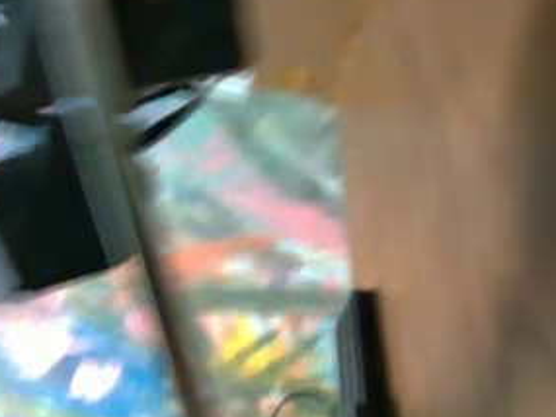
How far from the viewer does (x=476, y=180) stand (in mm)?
355

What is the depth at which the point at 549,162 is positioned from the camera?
28.1 cm

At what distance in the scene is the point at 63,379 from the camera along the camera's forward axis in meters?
1.364

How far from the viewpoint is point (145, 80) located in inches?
7.81

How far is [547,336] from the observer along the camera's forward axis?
0.261 m

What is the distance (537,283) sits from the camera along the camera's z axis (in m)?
0.276

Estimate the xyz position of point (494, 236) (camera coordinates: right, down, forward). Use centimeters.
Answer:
(11.6, 1.5, 32.6)

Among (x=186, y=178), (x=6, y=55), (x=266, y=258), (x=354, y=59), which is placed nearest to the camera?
(x=6, y=55)

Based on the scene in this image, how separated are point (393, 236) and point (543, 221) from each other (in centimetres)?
22.0

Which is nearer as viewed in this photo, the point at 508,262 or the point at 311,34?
the point at 508,262

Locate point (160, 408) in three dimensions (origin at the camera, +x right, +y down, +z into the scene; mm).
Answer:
(-255, 449, 1472)

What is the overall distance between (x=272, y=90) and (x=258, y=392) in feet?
2.671

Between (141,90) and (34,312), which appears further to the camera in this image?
(34,312)

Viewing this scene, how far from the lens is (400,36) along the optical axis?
0.550 m

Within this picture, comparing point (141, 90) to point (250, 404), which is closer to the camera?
point (141, 90)

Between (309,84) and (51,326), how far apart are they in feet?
2.311

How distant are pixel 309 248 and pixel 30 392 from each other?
717 mm

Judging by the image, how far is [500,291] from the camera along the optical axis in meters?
0.310

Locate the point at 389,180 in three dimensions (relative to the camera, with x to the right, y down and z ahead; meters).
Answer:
(0.094, -0.024, 0.527)

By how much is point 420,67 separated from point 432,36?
0.086ft

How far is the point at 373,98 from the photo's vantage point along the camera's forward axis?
0.613m

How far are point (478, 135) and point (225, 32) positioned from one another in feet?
0.650

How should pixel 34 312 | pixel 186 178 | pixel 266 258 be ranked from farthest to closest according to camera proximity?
1. pixel 34 312
2. pixel 266 258
3. pixel 186 178
